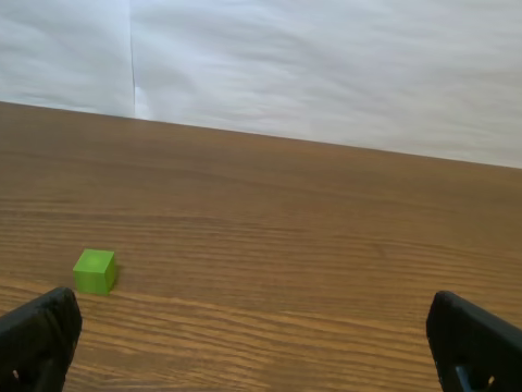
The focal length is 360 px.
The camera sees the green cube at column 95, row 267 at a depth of 30.2 centimeters.
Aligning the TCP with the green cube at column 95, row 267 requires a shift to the left.
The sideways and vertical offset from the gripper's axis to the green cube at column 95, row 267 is 13.7 centimeters left and 12.0 centimeters down.
